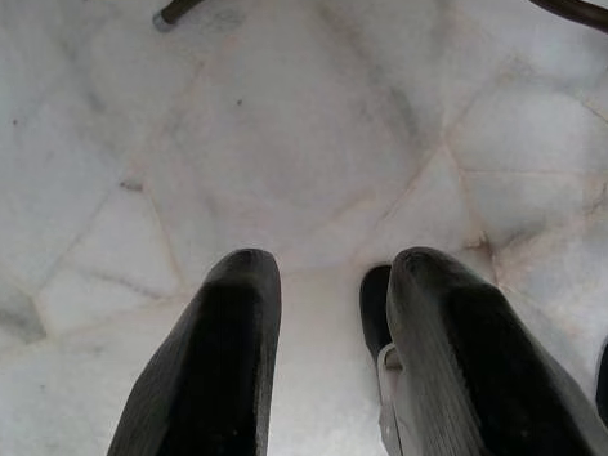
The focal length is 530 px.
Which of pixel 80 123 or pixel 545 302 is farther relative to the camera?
pixel 80 123

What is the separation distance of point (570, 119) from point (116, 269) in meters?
0.625

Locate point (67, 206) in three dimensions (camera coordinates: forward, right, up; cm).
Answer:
(72.2, -32.9, 3.0)

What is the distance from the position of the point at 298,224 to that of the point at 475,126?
0.261 m

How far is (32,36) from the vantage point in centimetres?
75.8

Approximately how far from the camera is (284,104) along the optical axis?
0.701 m

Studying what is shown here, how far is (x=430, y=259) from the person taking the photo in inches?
3.52

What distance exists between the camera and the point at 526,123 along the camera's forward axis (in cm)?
66.8

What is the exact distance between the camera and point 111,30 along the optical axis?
2.428 ft

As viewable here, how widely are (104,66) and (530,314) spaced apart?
66.1cm

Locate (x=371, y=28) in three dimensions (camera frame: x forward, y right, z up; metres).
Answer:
(0.697, 0.090, 0.265)

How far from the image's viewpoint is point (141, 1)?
0.739 metres

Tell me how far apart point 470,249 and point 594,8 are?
0.296m

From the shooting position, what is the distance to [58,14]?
75.6cm

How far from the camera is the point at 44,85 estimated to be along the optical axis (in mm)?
746

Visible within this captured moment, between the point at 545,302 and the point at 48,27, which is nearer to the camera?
the point at 545,302
